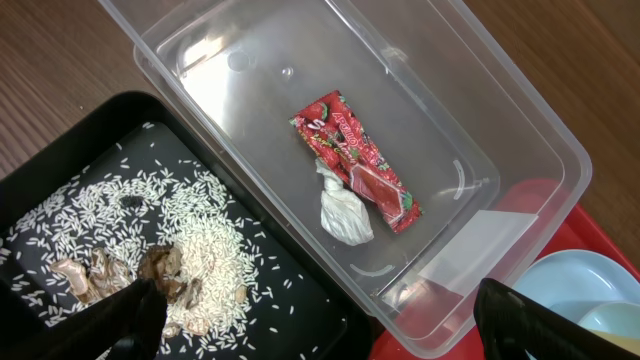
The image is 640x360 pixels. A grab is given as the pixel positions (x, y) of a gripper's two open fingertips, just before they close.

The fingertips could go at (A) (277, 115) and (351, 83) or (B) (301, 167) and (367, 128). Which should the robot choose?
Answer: B

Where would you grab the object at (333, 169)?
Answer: [[300, 179], [374, 125]]

